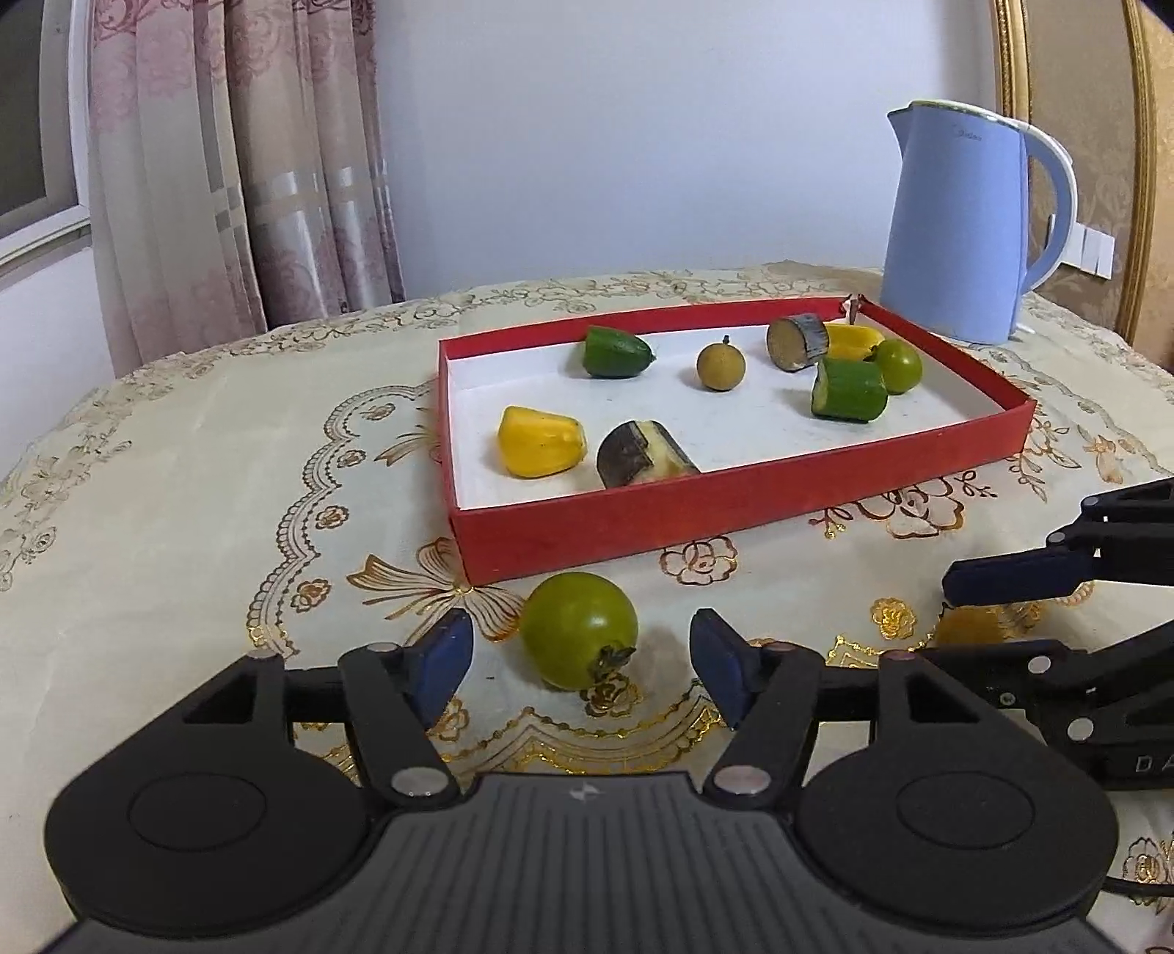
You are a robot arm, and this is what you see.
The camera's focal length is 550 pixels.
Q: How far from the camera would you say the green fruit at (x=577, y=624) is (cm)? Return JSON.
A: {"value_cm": 14.2}
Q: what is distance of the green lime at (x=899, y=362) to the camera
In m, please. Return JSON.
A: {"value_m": 0.298}
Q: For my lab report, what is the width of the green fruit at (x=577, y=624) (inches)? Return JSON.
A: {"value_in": 1.3}
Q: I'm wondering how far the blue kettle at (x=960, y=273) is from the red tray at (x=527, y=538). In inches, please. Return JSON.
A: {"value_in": 18.7}
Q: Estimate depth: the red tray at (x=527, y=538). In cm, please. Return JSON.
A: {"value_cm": 19.0}
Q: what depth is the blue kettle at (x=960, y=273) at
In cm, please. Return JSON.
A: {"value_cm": 39.4}
